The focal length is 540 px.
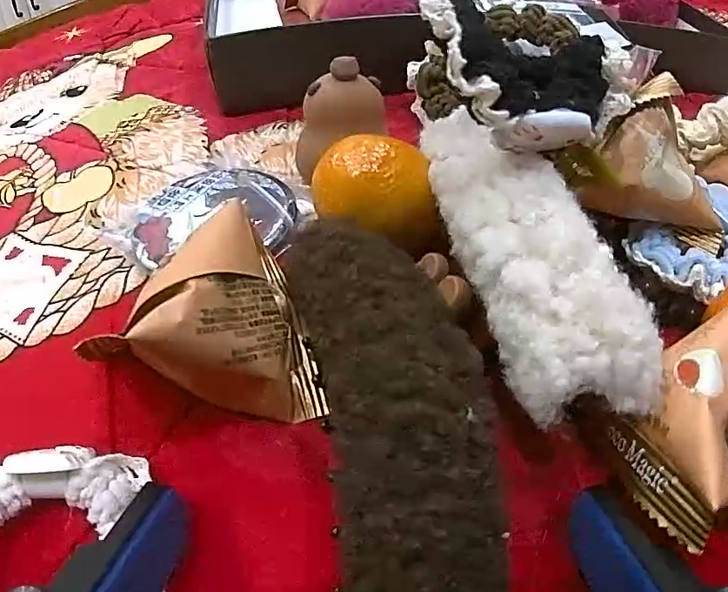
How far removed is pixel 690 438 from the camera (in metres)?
0.09

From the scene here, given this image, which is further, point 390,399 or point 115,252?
point 115,252

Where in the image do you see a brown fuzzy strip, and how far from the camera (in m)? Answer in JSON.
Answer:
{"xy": [411, 477], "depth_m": 0.085}

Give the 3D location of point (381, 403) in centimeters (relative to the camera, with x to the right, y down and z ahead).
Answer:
(0.3, 1.9, 9.5)

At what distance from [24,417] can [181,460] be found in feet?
0.17

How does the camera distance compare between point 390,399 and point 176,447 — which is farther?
point 176,447

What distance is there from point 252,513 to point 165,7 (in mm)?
403

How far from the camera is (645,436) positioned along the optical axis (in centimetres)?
9.6

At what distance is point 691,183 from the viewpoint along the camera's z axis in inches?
5.40

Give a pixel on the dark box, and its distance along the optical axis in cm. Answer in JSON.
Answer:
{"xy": [290, 59], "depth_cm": 21.3}

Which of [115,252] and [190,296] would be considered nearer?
[190,296]

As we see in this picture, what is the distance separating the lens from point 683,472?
8.6cm

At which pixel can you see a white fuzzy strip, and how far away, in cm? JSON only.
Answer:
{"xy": [533, 268], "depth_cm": 10.4}

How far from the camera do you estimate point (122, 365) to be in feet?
0.45

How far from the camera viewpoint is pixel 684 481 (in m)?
0.09

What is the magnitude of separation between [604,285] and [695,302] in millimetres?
61

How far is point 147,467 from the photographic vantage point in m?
0.12

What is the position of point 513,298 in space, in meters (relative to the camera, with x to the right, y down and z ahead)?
(0.030, 0.000, 0.106)

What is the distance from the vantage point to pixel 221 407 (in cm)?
12.9

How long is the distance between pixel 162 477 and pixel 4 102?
0.30 m
